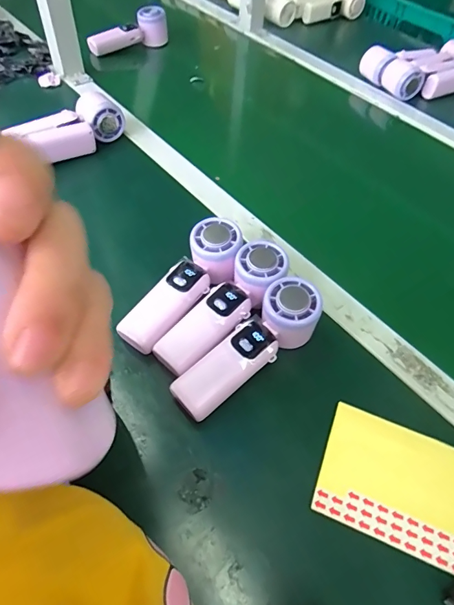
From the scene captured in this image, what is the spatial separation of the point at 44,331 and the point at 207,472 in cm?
28.2

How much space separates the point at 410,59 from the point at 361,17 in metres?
0.345

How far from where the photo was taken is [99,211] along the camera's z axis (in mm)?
608

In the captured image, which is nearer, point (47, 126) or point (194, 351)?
point (194, 351)

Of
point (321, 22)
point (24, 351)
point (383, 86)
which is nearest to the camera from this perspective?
point (24, 351)

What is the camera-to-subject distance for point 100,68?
83.2 centimetres

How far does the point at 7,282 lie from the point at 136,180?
1.756 feet

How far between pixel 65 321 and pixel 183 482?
276 mm

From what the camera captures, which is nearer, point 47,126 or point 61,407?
point 61,407

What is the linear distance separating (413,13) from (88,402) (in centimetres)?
124.7

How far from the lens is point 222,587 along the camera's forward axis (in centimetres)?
29.1

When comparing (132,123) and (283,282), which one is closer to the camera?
(283,282)

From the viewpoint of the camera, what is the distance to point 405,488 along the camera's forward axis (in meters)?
0.345

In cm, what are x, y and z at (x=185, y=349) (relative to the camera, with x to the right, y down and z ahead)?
(-4.0, 4.5, 38.4)

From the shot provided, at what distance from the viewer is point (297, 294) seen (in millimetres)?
387

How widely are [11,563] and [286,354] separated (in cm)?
28.1

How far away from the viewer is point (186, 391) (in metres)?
0.360

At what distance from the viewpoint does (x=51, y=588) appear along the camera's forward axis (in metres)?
0.189

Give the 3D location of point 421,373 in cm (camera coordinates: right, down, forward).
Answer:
(19.8, 7.2, 40.7)

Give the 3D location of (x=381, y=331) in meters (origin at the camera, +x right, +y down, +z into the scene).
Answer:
(0.169, 0.031, 0.436)

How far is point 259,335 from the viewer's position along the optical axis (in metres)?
0.378

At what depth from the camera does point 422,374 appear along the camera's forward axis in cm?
40.6

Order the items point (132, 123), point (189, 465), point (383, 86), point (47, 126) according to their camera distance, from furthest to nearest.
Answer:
point (383, 86), point (132, 123), point (47, 126), point (189, 465)
